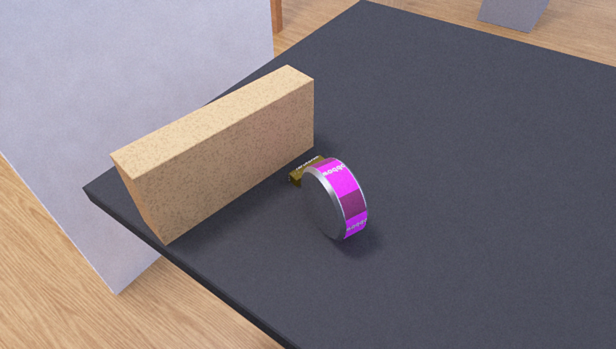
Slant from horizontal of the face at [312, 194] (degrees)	90 deg
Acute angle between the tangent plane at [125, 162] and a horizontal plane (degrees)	0 deg
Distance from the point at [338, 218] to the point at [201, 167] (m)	0.151 m
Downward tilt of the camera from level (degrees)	46 deg
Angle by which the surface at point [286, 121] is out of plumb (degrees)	0 deg
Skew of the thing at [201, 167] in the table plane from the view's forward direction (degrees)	46 deg
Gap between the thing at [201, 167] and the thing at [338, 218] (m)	0.062 m
